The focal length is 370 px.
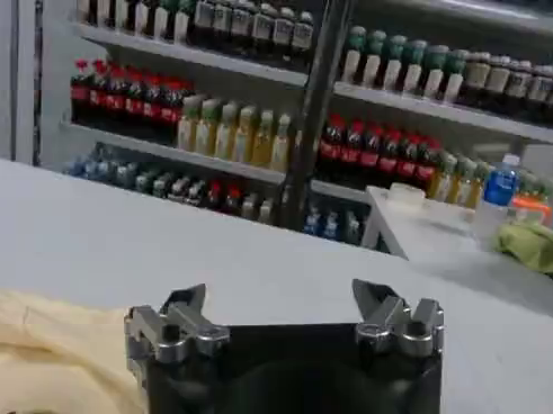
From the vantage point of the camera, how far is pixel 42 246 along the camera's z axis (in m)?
0.43

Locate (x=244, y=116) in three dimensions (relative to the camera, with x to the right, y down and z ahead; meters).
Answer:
(-0.116, -0.332, 1.378)

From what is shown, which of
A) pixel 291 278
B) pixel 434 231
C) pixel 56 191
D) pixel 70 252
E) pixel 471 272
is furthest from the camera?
pixel 434 231

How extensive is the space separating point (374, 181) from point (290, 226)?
0.36m

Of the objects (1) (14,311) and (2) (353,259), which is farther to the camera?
(2) (353,259)

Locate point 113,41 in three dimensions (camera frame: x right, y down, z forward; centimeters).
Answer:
(-58.7, -59.5, 133.4)

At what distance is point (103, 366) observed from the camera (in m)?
0.28

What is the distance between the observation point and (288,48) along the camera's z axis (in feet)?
4.38

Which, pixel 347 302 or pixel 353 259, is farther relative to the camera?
pixel 353 259

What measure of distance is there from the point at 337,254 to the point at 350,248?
5.2 cm

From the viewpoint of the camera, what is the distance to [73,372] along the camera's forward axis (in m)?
0.28

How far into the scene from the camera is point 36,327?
1.014 ft

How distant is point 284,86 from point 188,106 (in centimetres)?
46.6

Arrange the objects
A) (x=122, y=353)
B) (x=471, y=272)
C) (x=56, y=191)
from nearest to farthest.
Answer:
(x=122, y=353) < (x=56, y=191) < (x=471, y=272)

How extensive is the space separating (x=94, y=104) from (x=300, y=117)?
30.60 inches

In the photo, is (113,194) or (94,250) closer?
(94,250)

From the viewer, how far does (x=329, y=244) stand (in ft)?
2.11

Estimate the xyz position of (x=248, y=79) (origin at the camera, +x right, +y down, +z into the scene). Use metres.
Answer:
(-0.123, -0.553, 1.627)

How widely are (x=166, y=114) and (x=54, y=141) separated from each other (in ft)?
3.46

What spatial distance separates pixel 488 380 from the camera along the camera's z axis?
15.09 inches

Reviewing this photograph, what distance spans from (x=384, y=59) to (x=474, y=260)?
85.0 centimetres

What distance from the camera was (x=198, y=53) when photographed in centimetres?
130.7

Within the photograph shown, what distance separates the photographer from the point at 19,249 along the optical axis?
1.369 feet
